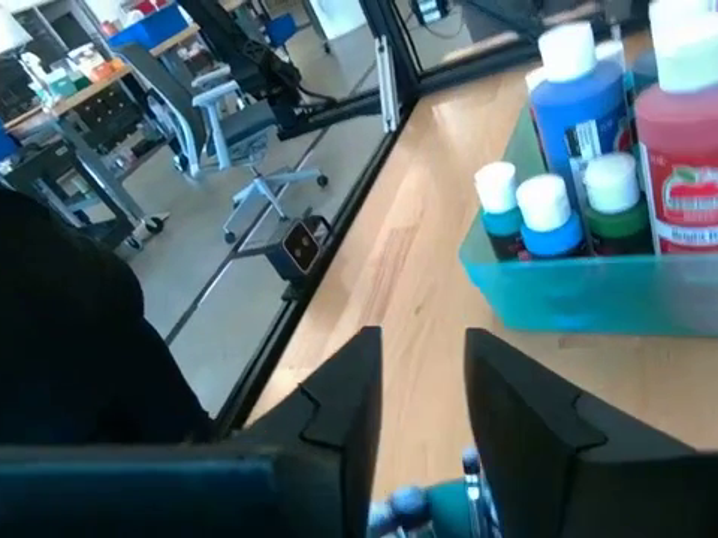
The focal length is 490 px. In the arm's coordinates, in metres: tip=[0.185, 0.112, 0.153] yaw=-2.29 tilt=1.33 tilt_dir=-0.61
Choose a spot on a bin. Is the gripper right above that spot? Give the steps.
Bin: at (654, 292)
Where the gripper would land: below the picture
Error right in the picture ≈ 0.085 m
Error up in the picture ≈ 0.124 m
Picture right, in the arm's axes = (cos(yaw), sin(yaw)) = (cos(-2.29), sin(-2.29)) = (-0.659, -0.752)
Picture up, in the arm's axes = (-sin(yaw), cos(yaw)) = (0.752, -0.659)
Move = error right × picture right + error up × picture up = 0.085 × (-0.659, -0.752) + 0.124 × (0.752, -0.659) = (0.037, -0.146) m
Goal = tip + move = (0.185, 0.112) + (0.037, -0.146) = (0.222, -0.034) m
Length of the move = √(0.037² + (-0.146)²) = 0.151 m
Lined up (within 0.02 m)? 0.151 ≥ 0.02, so no
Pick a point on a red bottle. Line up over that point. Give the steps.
Red bottle: at (697, 165)
Where the gripper would land: below the picture
Error right in the picture ≈ 0.112 m
Error up in the picture ≈ 0.122 m
Picture right, in the arm's axes = (cos(yaw), sin(yaw)) = (cos(-2.29), sin(-2.29)) = (-0.659, -0.752)
Picture up, in the arm's axes = (-sin(yaw), cos(yaw)) = (0.752, -0.659)
Move = error right × picture right + error up × picture up = 0.112 × (-0.659, -0.752) + 0.122 × (0.752, -0.659) = (0.018, -0.165) m
Goal = tip + move = (0.185, 0.112) + (0.018, -0.165) = (0.203, -0.053) m
Length of the move = √(0.018² + (-0.165)²) = 0.166 m
Lined up before moving (within 0.02 m)? 0.166 ≥ 0.02, so no
